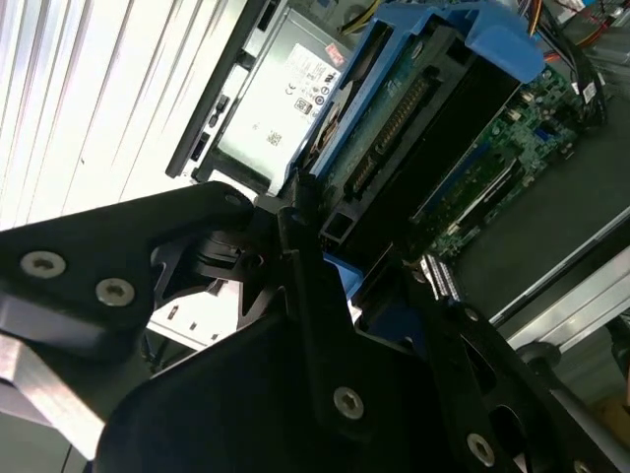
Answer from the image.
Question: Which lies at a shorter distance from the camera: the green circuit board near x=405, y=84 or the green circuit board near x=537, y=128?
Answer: The green circuit board near x=405, y=84 is closer to the camera.

